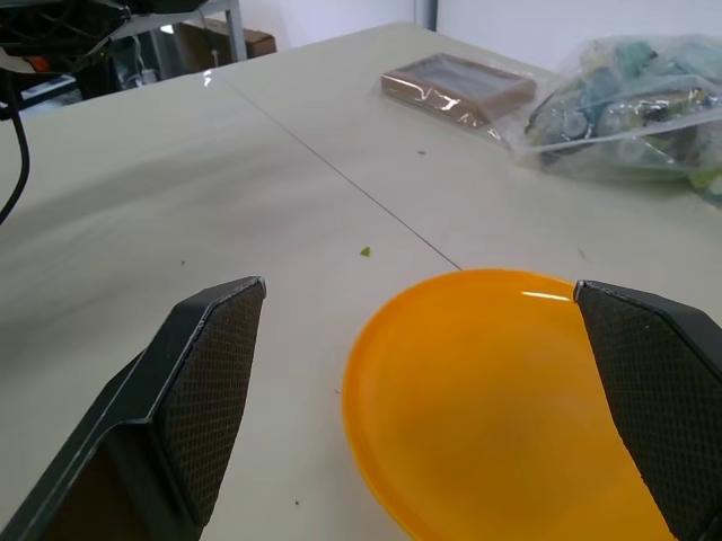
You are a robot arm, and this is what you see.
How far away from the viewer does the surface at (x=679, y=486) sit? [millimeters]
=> I'd estimate 69 millimetres.
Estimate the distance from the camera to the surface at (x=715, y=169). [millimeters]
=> 395 millimetres or so.
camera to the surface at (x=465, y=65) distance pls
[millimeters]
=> 590 millimetres, roughly.
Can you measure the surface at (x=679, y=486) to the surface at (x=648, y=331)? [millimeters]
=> Roughly 24 millimetres.
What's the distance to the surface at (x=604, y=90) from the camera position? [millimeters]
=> 397 millimetres or so.
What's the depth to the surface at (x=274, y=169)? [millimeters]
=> Estimated at 488 millimetres.
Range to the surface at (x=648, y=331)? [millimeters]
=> Close to 76 millimetres.
